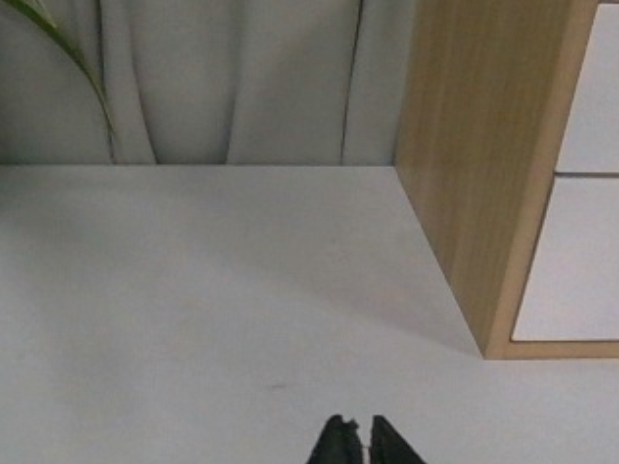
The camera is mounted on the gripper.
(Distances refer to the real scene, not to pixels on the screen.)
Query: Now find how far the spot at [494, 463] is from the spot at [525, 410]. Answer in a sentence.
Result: Going straight from the spot at [525, 410] to the spot at [494, 463] covers 4.7cm.
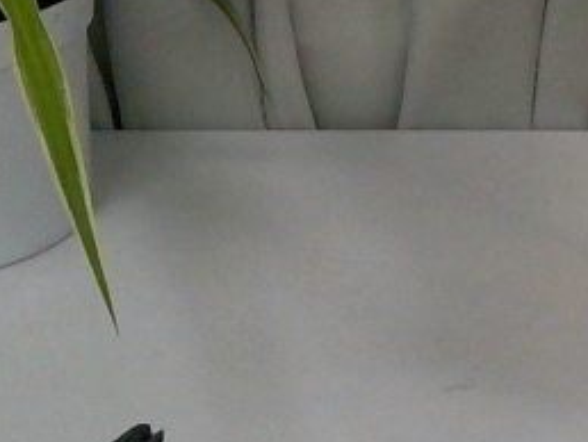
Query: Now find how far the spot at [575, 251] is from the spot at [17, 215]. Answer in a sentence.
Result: Going straight from the spot at [17, 215] to the spot at [575, 251] covers 30.2cm.
